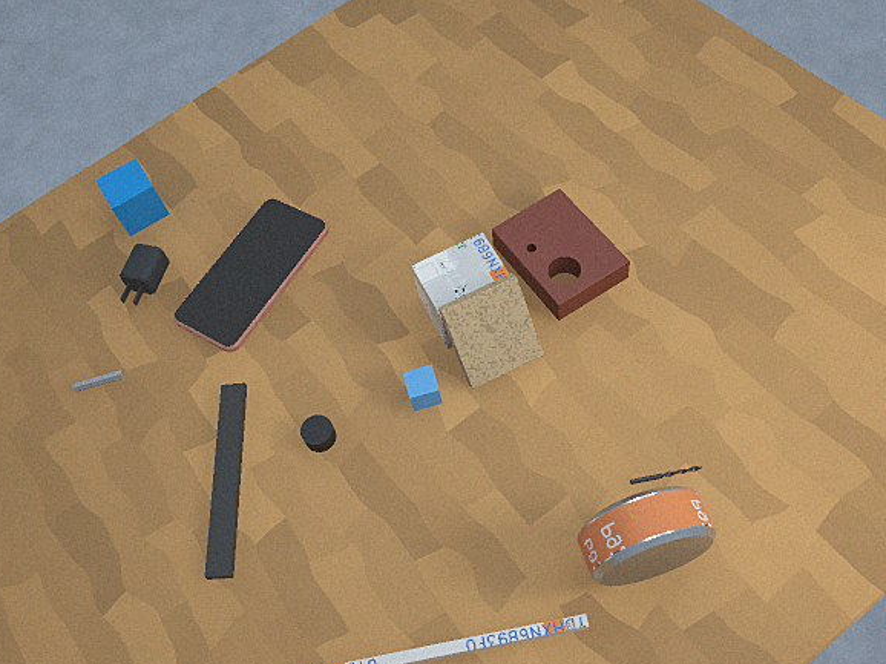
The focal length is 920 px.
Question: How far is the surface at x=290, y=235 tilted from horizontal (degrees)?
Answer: 0

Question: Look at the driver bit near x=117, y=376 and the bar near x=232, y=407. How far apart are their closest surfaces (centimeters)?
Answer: 9.0

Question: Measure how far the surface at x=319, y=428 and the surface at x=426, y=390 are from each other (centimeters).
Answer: 8.8

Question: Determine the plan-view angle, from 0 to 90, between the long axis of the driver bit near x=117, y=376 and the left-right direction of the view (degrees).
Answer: 15

